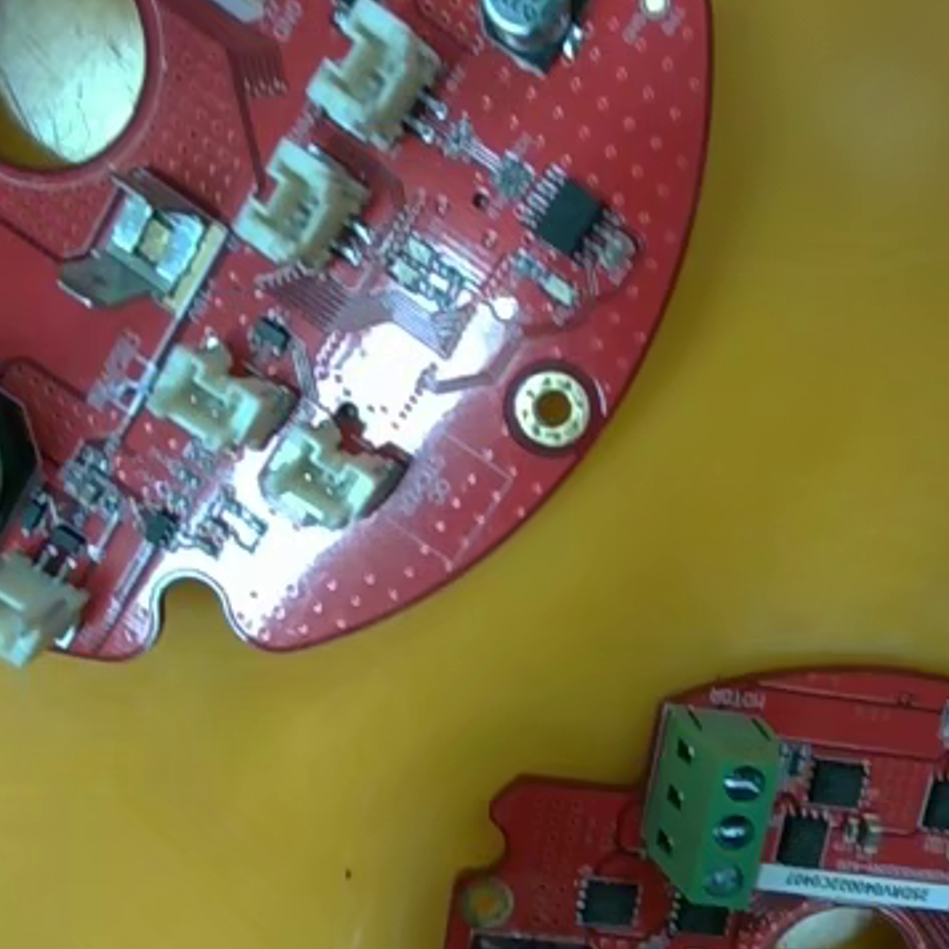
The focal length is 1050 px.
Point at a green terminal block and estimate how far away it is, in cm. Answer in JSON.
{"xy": [708, 804], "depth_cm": 10.0}
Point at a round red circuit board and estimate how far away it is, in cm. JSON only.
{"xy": [434, 330], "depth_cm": 8.5}
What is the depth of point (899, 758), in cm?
11.5
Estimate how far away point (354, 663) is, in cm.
11.1
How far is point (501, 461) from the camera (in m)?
0.09
